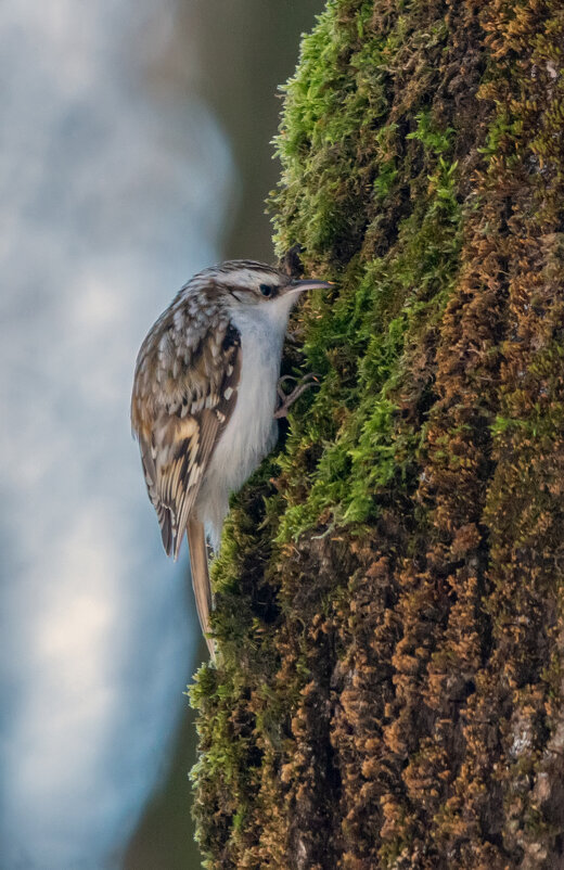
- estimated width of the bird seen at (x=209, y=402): 0.04 m.
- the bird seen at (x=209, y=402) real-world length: 0.11 m.
